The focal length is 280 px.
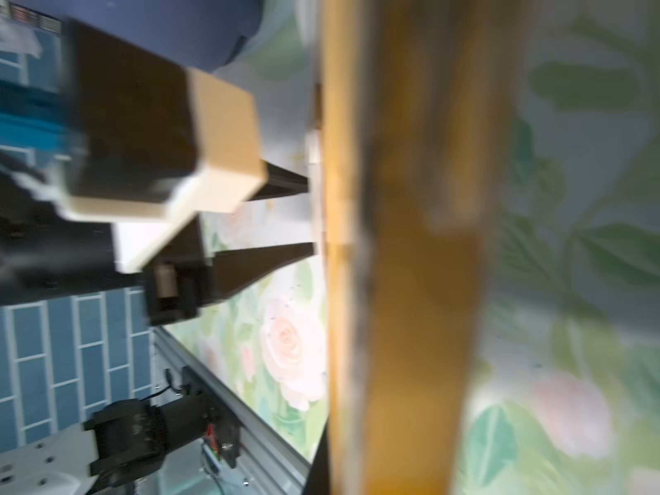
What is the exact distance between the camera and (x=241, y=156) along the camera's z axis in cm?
8.9

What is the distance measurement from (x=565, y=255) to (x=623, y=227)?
0.023m

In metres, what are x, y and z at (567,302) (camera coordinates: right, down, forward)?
(0.117, 0.025, 0.130)

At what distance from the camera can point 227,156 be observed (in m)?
0.086

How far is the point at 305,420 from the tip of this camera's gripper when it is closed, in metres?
0.217

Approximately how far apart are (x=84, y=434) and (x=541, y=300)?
468mm

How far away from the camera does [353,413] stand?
81mm

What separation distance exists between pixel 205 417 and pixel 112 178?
0.437 meters

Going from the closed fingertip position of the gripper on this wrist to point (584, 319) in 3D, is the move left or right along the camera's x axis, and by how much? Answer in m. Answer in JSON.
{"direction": "right", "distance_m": 0.116}

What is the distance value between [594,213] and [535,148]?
4.0 cm

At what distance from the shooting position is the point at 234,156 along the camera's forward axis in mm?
87

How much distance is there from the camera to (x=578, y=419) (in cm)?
12.9

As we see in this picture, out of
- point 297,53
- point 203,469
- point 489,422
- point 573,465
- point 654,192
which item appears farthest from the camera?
point 203,469

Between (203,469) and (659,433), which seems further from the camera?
(203,469)

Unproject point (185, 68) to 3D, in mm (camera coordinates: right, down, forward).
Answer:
(-41, -47, 82)

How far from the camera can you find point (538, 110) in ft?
0.442

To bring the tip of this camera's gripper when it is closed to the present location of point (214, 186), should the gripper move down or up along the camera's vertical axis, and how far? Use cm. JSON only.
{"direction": "up", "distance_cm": 7.0}

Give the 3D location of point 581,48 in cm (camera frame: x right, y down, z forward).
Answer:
(11.6, -8.6, 12.3)

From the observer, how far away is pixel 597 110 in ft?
0.394

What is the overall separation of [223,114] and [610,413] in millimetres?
200

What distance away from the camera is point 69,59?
0.227 feet

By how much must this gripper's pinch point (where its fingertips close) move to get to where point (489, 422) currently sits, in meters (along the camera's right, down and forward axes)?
(0.089, 0.044, 0.063)

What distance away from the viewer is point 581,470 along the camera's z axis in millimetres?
129

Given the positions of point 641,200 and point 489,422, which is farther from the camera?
point 489,422

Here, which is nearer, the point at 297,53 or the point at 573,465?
the point at 573,465

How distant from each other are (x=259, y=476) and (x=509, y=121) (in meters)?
0.430

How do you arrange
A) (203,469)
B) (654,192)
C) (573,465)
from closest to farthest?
1. (654,192)
2. (573,465)
3. (203,469)
